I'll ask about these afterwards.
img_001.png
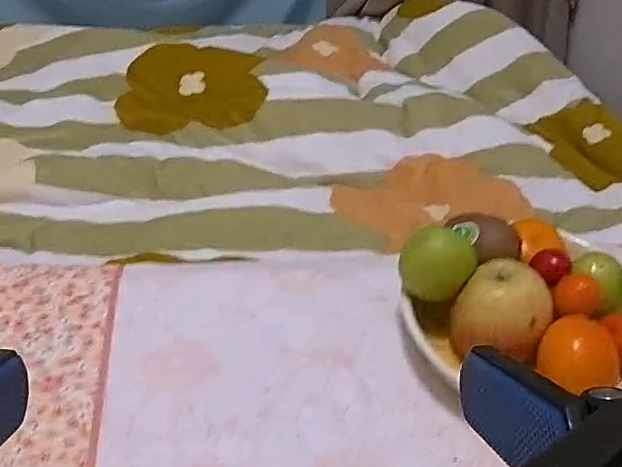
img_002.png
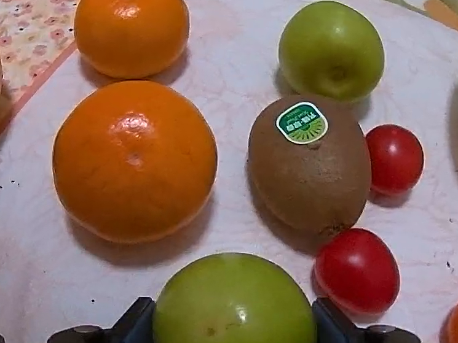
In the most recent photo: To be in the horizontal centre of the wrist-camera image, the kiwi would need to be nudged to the left.
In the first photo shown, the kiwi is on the right.
